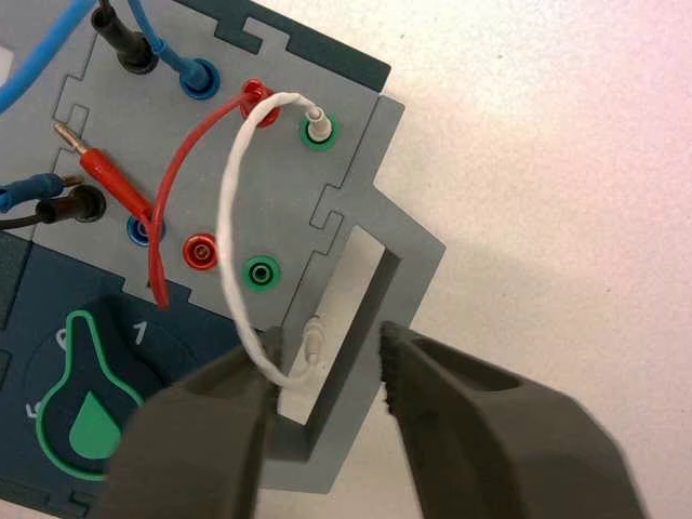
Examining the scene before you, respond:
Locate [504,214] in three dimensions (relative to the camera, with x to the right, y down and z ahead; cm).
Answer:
(8.9, -2.5, 27.0)

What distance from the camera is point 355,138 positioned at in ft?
0.552

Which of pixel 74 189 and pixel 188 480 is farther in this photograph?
pixel 74 189

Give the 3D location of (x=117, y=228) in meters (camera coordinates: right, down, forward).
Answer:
(-0.085, -0.011, 0.163)

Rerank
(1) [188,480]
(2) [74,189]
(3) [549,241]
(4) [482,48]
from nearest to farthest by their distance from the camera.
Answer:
(1) [188,480] → (2) [74,189] → (4) [482,48] → (3) [549,241]

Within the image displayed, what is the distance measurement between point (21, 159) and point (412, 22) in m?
0.197

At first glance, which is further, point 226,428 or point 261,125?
point 261,125

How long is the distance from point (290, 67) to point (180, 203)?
63 millimetres

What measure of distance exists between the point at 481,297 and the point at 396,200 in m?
0.077

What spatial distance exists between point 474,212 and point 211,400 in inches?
8.49

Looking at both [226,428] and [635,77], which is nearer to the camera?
[226,428]

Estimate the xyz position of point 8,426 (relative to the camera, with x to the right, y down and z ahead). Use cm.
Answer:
(-13.6, 6.7, 17.1)

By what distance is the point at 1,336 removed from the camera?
0.540 ft

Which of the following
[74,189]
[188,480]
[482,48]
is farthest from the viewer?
[482,48]

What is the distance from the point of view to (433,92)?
0.252m

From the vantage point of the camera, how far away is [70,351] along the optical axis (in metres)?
0.149

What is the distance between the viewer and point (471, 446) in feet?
0.270

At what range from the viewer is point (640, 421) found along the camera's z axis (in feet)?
1.006

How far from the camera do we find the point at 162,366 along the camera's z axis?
6.88 inches

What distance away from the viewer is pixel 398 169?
0.846ft

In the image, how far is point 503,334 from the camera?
284mm

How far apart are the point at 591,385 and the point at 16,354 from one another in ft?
1.021

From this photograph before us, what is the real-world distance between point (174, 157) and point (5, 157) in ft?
0.216
